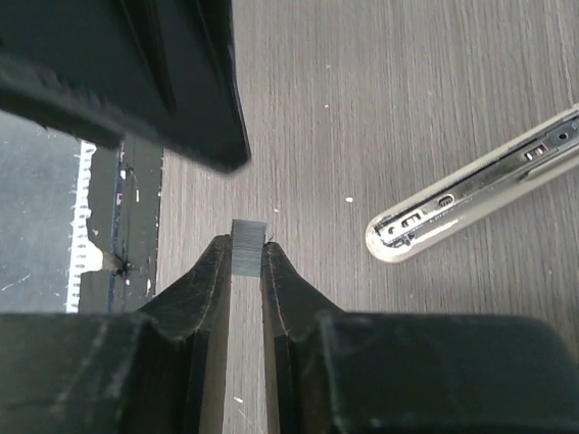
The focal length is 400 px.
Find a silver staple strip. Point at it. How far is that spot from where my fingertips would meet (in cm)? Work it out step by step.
Where the fingertips would meet: pixel (246, 250), depth ≈ 14.9 cm
Silver staple strip: pixel (248, 233), depth ≈ 13.9 cm
Ahead = object depth − fingertip depth = 13.9 − 14.9 = -1.0 cm
Right of the fingertips ≈ 0.1 cm
Down from the fingertips ≈ -0.7 cm
Total distance = √(ahead² + right² + down²) = √((-1.0)² + 0.1² + (-0.7)²) = 1.2 cm
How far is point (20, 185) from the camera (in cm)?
51.4
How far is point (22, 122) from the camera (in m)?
0.53
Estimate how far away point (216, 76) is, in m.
0.12
